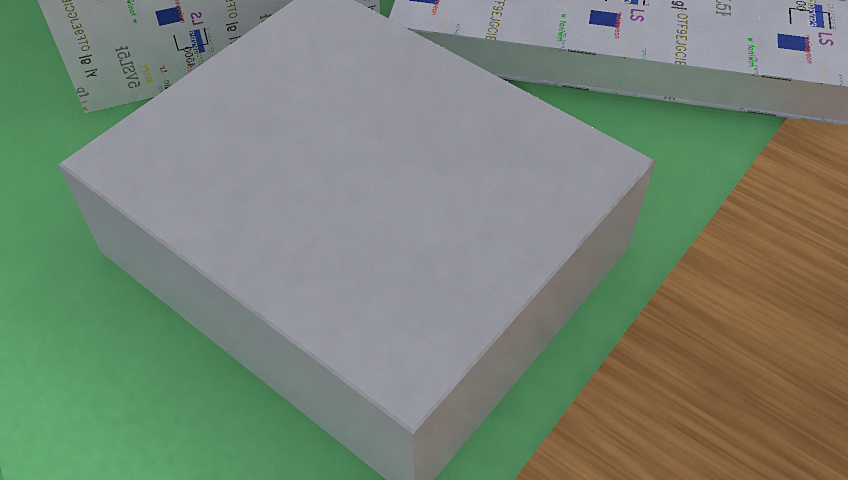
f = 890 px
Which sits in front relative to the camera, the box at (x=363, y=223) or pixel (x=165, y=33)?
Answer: The box at (x=363, y=223) sits closer.
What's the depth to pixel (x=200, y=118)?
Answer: It's 29.8 cm away.
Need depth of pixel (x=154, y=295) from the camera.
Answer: Estimated at 31.3 cm.
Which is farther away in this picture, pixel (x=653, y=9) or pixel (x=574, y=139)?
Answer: Pixel (x=653, y=9) is deeper.
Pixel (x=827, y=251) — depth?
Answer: Roughly 32.2 cm from the viewpoint.
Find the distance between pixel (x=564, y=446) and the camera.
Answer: 27.6 cm, roughly.
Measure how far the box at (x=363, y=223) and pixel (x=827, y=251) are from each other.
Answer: Approximately 17.3 cm.
